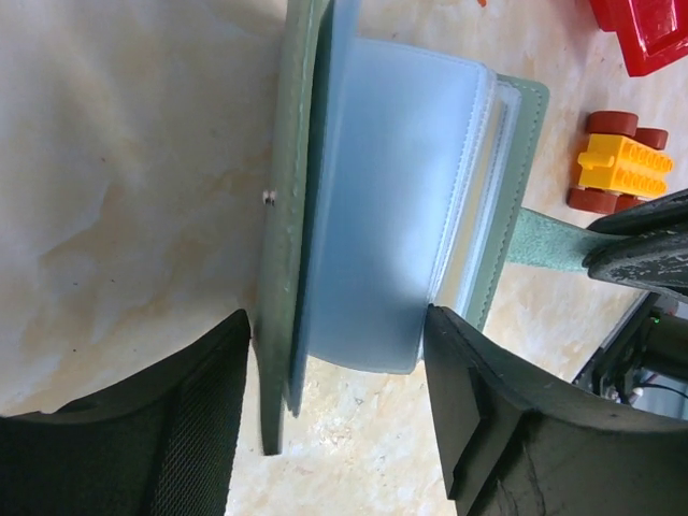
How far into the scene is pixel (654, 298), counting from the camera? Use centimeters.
~48.1 cm.
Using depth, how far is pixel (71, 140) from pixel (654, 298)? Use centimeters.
~54.1 cm.
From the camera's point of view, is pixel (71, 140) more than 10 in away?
No.
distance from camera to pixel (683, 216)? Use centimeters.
~14.7 cm.
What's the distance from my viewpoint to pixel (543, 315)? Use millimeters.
~330 mm.
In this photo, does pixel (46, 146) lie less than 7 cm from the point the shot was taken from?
No.
